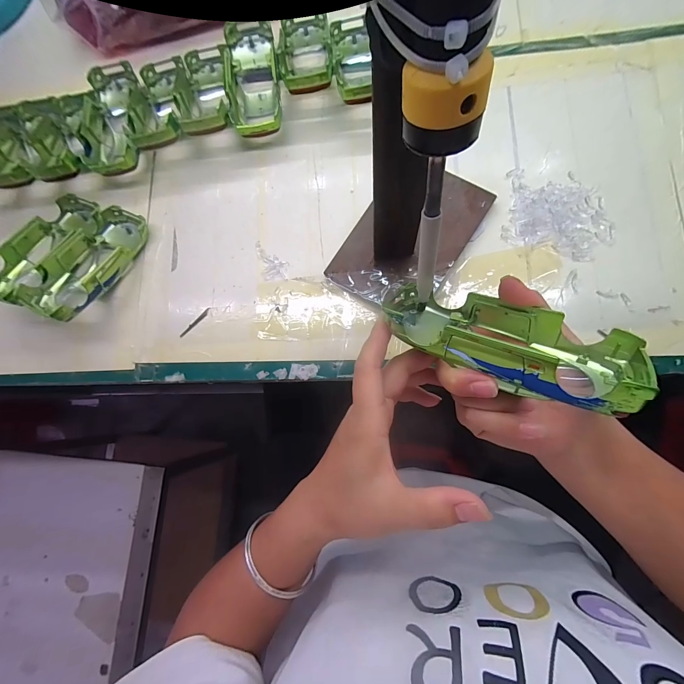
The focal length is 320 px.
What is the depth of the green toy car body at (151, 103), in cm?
35.8
